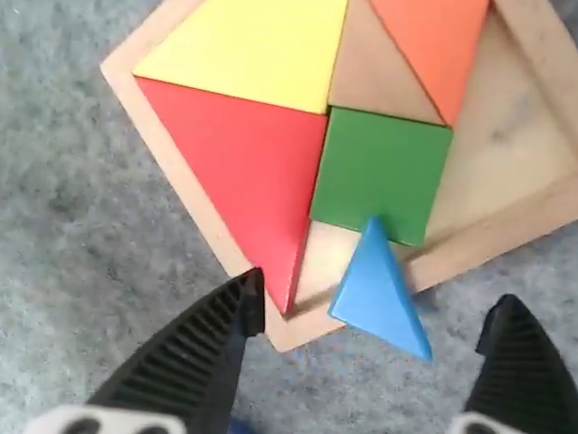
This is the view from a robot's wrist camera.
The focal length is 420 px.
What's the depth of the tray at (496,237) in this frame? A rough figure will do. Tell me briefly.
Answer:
0.14 m, roughly.
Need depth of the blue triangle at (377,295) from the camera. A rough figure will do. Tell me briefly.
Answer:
Approximately 0.15 m.
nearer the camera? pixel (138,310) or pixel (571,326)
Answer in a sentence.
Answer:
Pixel (571,326) is nearer the lens.
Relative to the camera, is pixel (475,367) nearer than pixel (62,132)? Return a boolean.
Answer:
True
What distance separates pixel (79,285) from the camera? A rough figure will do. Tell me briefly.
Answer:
Looks like 0.22 m.
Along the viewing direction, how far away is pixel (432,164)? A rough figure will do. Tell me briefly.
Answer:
Roughly 0.14 m from the viewpoint.
